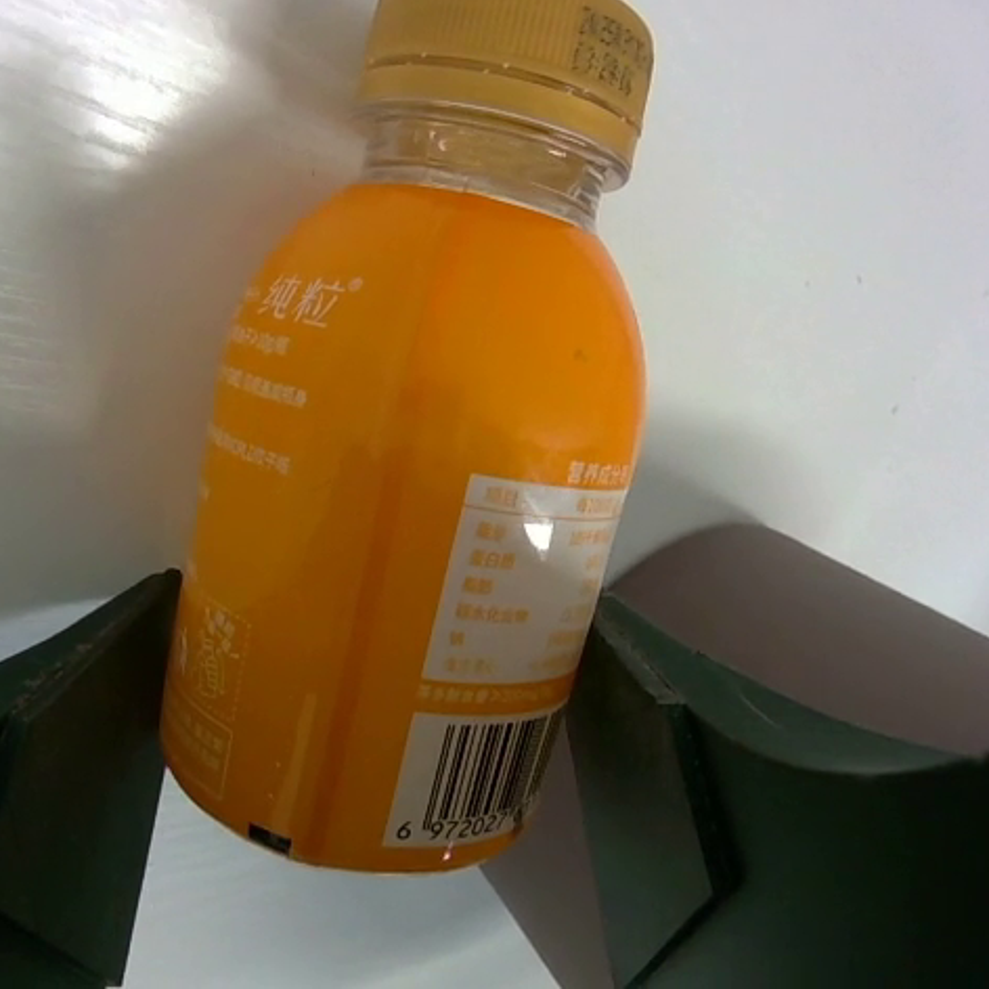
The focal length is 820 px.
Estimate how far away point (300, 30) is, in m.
0.12
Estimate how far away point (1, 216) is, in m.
0.11
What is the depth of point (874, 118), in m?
0.21
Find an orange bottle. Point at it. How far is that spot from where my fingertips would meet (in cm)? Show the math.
Where the fingertips would meet: pixel (368, 589), depth ≈ 14.9 cm
Orange bottle: pixel (424, 434), depth ≈ 9.5 cm
Ahead = object depth - fingertip depth = 9.5 - 14.9 = -5.4 cm
Right of the fingertips ≈ 0.9 cm
Down from the fingertips ≈ -2.5 cm
Straight-line distance = √(ahead² + right² + down²) = √((-5.4)² + 0.9² + (-2.5)²) = 6.0 cm
